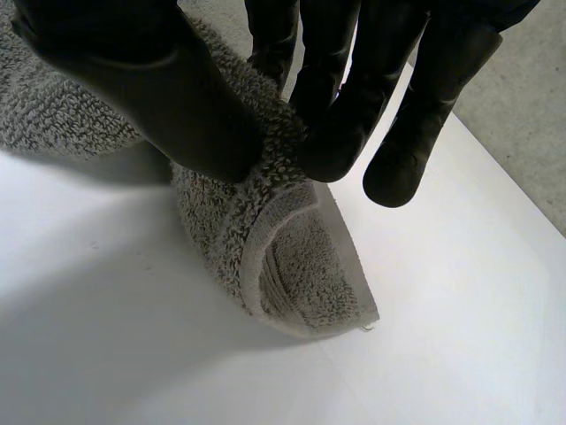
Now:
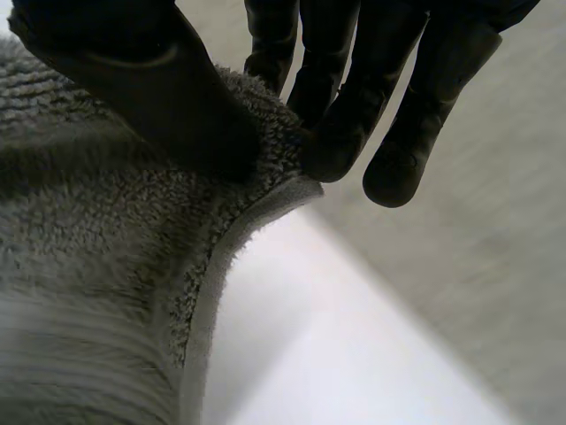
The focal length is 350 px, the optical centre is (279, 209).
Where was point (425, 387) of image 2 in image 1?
[501, 207]
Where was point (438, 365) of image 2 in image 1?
[513, 199]
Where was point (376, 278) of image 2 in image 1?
[465, 130]
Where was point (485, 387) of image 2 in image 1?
[552, 228]
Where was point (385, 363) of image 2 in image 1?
[469, 181]
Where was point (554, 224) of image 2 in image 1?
out of view
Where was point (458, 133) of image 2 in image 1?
out of view
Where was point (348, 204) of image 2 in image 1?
hidden
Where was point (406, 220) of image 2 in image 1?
[505, 73]
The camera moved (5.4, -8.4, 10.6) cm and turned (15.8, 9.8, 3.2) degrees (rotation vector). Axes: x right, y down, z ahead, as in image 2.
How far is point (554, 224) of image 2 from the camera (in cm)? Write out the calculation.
Match in image 1: out of view, so can't triangulate
Depth by eye ≈ 43.7 cm
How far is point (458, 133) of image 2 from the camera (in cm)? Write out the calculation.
Match in image 1: out of view, so can't triangulate
Depth by eye ≈ 47.3 cm
